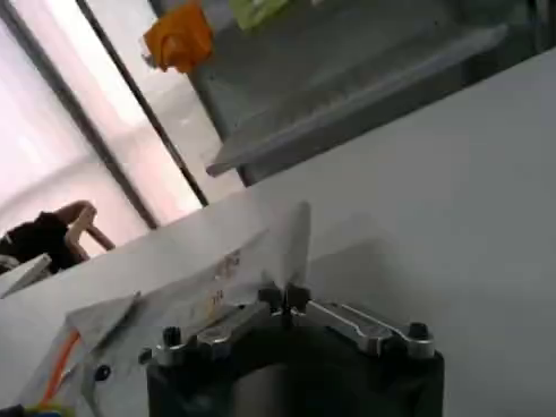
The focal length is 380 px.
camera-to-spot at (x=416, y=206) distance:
13.6 inches
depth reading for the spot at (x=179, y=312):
15.1 inches
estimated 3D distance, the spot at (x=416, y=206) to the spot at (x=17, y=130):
86.0 inches
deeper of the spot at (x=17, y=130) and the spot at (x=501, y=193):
The spot at (x=17, y=130)
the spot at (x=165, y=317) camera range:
15.3 inches
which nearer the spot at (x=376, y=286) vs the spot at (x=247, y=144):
The spot at (x=376, y=286)
